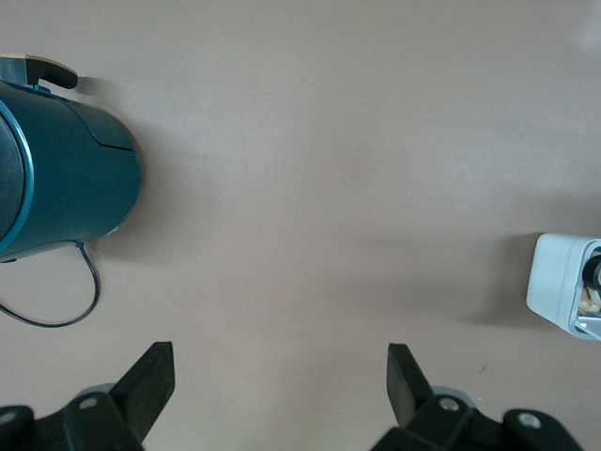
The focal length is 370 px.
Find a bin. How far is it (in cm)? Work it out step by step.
Pixel: (563, 281)
Edge pixels: (563, 235), (563, 330)
Size in the image = 330 - 235 = 95 px
Real size ≈ 14.8 cm
Depth = focal length · real size / size in the image = 370 · 14.8 / 95 = 57.6 cm
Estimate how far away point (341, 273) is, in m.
0.644
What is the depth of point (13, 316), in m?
0.646
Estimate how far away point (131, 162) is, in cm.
58.4
